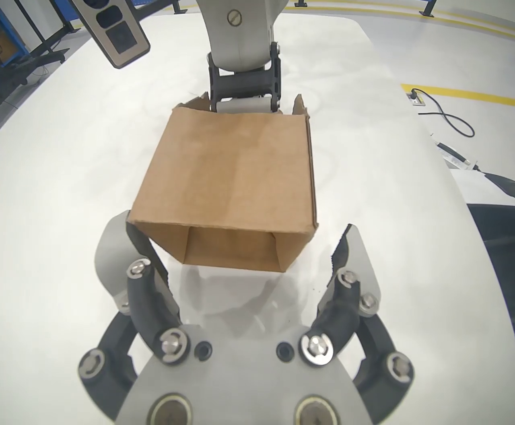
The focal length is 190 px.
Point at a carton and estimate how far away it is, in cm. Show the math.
Position in the image: (229, 177)
Opposite edges: (142, 182), (313, 195)
Span in the image = √((313 - 142)² + (195 - 182)²) = 171 px
True span ≈ 8.5 cm
Distance from the camera = focal length × true span / span in the image = 190 × 8.5 / 171 = 9.4 cm
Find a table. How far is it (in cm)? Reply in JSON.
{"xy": [60, 169], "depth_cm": 20.5}
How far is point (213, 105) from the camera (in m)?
0.138
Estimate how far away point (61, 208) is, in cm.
18.2
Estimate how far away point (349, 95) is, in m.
0.260
